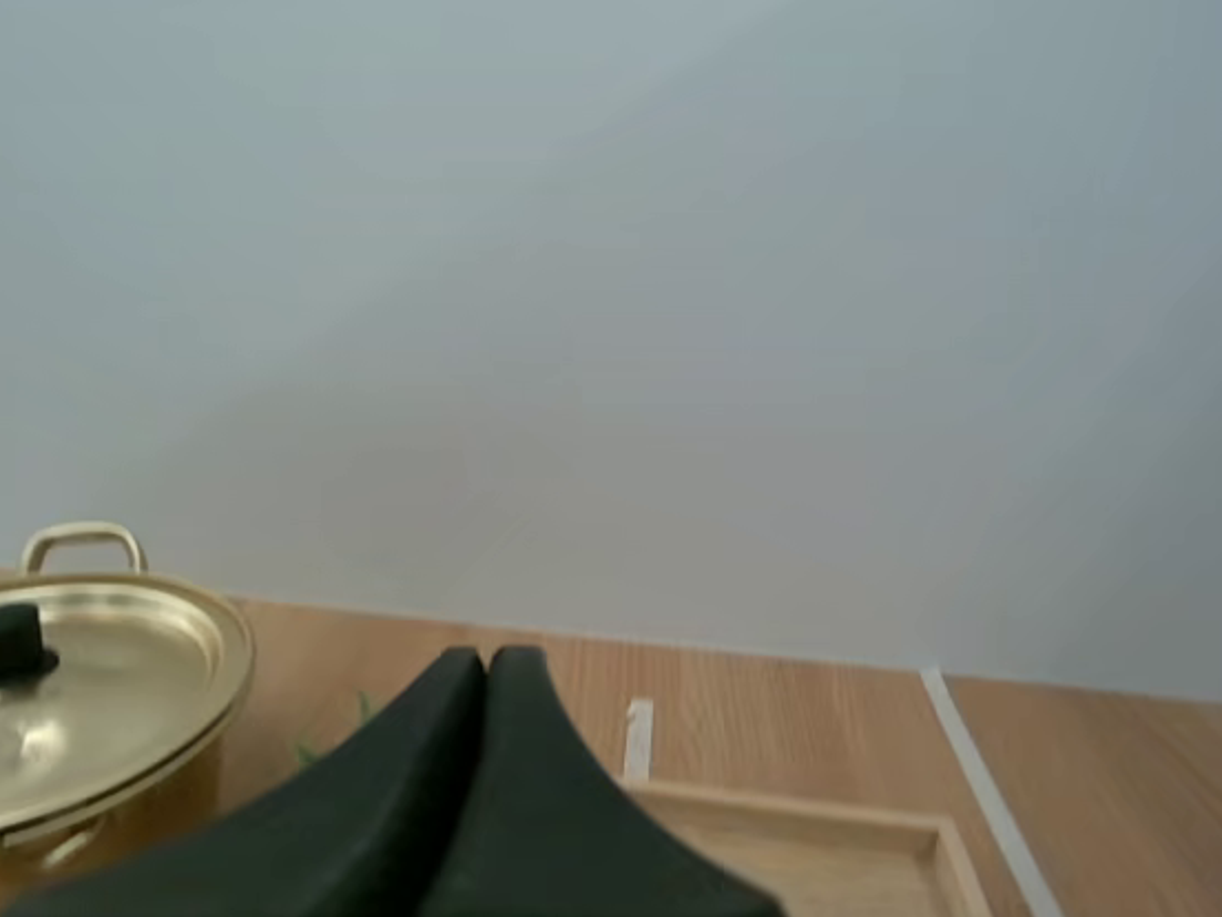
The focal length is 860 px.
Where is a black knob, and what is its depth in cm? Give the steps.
Location: (14, 658)
Edge pixels: (0, 608), (19, 686)
Size in the image = sqrt((19 - 0)**2 + (686 - 608)**2) = 80 px
True size ~ 2.9 cm
Depth = focal length * true size / size in the image = 860 * 2.9 / 80 = 31.2 cm
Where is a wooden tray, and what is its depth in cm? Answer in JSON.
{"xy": [879, 891], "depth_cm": 32.9}
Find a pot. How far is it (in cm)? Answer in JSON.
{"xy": [54, 709], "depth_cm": 30.0}
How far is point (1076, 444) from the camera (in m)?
0.445
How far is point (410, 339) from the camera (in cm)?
46.4
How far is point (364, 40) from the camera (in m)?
0.413
